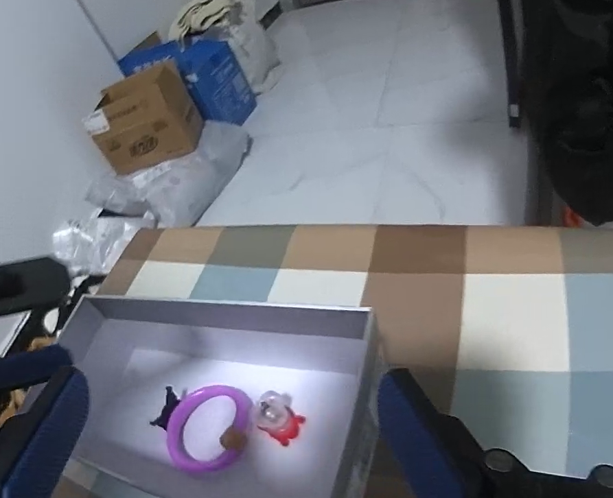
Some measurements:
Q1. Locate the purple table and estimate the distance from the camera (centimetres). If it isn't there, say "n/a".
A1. n/a

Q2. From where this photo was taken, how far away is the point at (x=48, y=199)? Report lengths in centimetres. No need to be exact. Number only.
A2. 97

